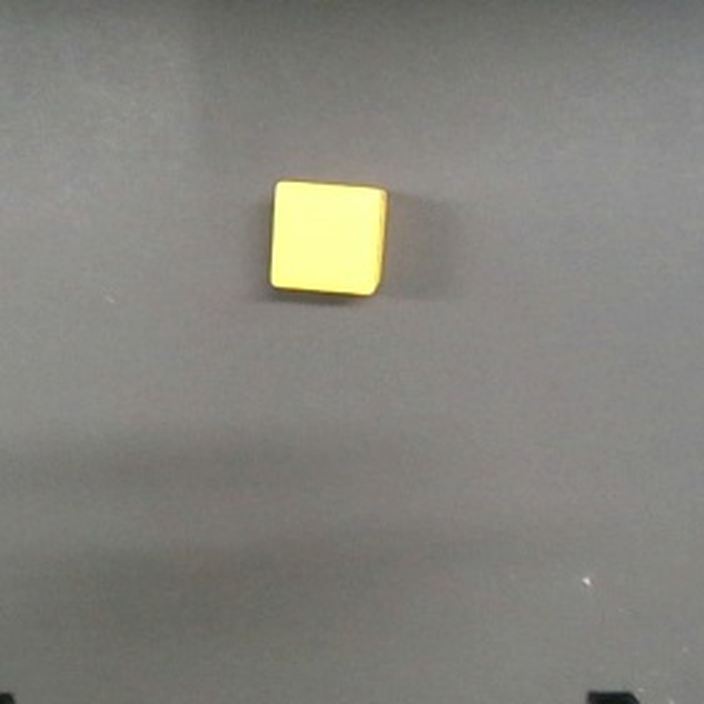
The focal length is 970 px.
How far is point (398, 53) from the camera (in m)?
0.486
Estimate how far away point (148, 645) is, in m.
0.561
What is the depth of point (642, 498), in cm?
51.7
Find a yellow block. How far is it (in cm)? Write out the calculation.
Location: (325, 220)
Opposite edges: (272, 234), (384, 242)
Span in the image = √((384 - 272)² + (242 - 234)²) = 112 px
Physical span ≈ 5.3 cm
Depth = focal length · physical span / span in the image = 970 · 5.3 / 112 = 45.9 cm
